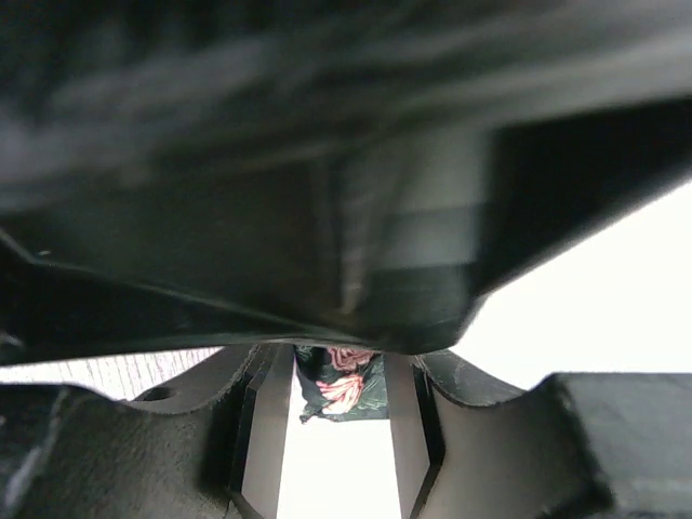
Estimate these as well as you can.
### How far does the camera sit from the spot at pixel [473, 333]?
a) 0.17 m
b) 0.12 m
c) 0.26 m
d) 0.08 m
a) 0.17 m

### How far does the camera sit from the spot at pixel [212, 321]?
a) 0.06 m
b) 0.09 m
c) 0.04 m
d) 0.13 m
a) 0.06 m

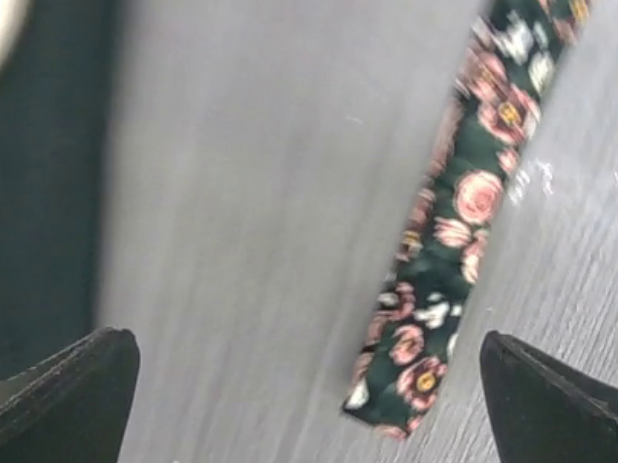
### How far does the camera sit from the spot at pixel [256, 329]?
a) 0.33 m
b) 0.65 m
a) 0.33 m

### How far does the camera sit from the spot at pixel [167, 229]?
a) 0.33 m
b) 0.20 m
a) 0.33 m

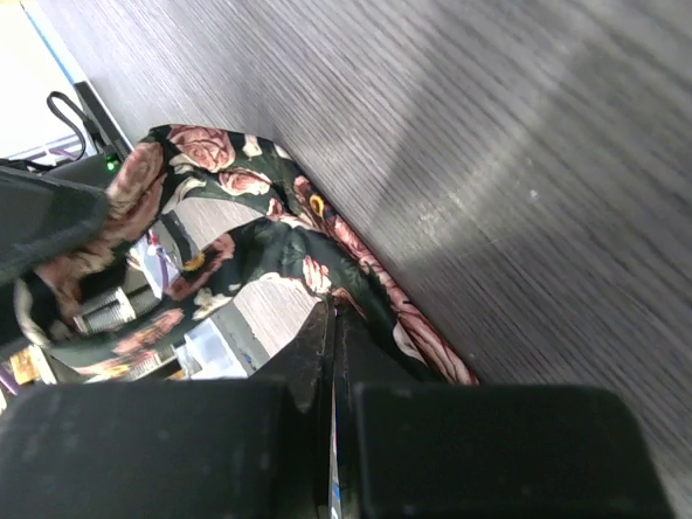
### How far does the camera sit from the spot at pixel [39, 221]?
a) 0.11 m
b) 0.07 m
a) 0.11 m

### How far does the camera sit from the spot at pixel [386, 36]?
a) 0.17 m
b) 0.08 m
c) 0.36 m
d) 0.04 m
b) 0.08 m

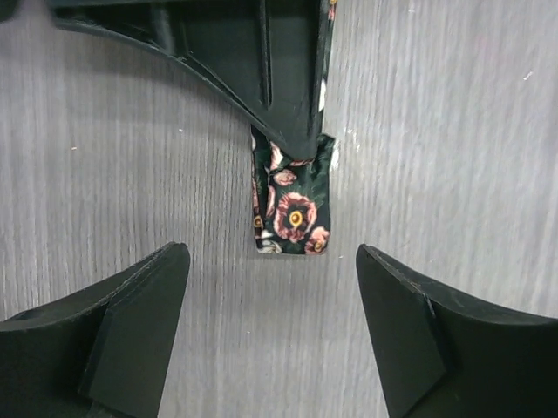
### How far does the camera sit from the spot at pixel [100, 220]?
a) 0.34 m
b) 0.19 m
c) 0.60 m
d) 0.11 m
b) 0.19 m

### How far does the camera sit from the spot at pixel [41, 173]?
a) 0.10 m
b) 0.19 m
b) 0.19 m

